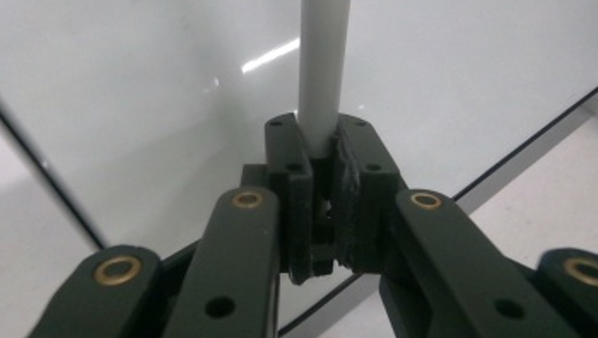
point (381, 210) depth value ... 87 millimetres
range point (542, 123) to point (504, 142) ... 30 millimetres
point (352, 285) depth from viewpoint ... 174 millimetres
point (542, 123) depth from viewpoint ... 189 millimetres
